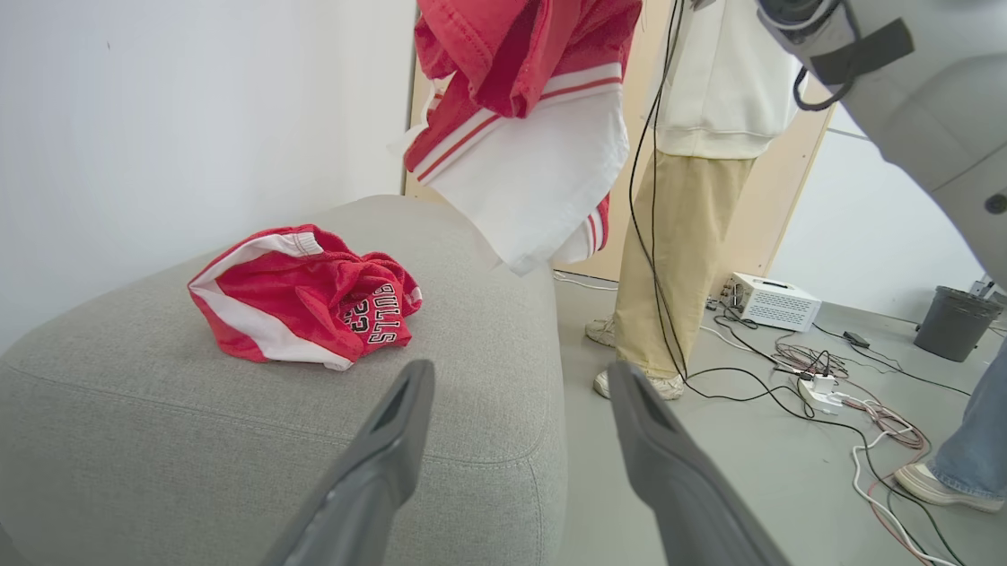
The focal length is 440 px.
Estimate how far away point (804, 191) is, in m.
2.145
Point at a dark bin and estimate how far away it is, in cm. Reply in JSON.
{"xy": [956, 323], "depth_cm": 211.0}
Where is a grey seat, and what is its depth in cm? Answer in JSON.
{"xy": [223, 422], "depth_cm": 37.2}
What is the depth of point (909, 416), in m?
1.442
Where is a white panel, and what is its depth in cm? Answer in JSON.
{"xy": [529, 134], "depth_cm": 29.6}
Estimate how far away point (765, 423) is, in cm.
122.7
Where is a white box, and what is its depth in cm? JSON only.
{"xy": [773, 300], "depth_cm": 200.7}
